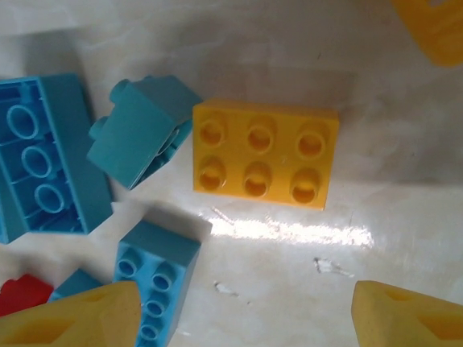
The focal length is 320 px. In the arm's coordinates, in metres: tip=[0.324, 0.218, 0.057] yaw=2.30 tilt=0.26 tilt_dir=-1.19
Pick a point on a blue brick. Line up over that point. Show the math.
Blue brick: pixel (157, 299)
Going straight down, the gripper lands at: (272, 221)
Gap right in the image ~ -0.046 m
Gap up in the image ~ -0.033 m
Image right, in the arm's axes = (cos(yaw), sin(yaw)) = (cos(2.30), sin(2.30)) = (-0.666, 0.746)
Image up, in the arm's axes = (-sin(yaw), cos(yaw)) = (-0.746, -0.666)
Move = gap right * image right + gap up * image up = -0.046 * (-0.666, 0.746) + (-0.033) * (-0.746, -0.666) = (0.055, -0.012) m
New position = tip + move = (0.324, 0.218) + (0.055, -0.012) = (0.379, 0.206) m
Distance to move = sqrt(0.055**2 + (-0.012)**2) = 0.056 m
Lined up before moving (within 0.02 m)? 0.056 >= 0.02, so no
